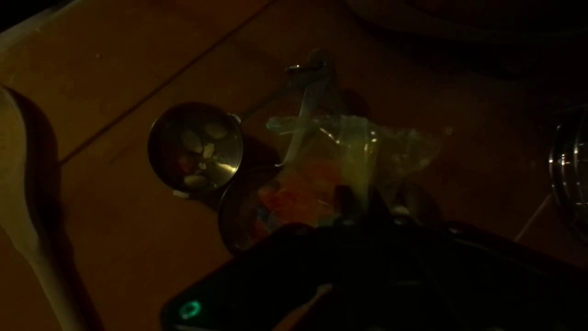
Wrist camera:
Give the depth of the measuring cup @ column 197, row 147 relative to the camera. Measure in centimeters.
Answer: 24.6 cm
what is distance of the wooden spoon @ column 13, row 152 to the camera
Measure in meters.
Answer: 0.211 m
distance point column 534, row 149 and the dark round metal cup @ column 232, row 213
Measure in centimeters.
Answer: 30.4 cm
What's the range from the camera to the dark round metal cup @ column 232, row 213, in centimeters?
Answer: 23.6 cm
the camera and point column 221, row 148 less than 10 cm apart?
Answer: nope
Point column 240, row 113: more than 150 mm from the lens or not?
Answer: yep
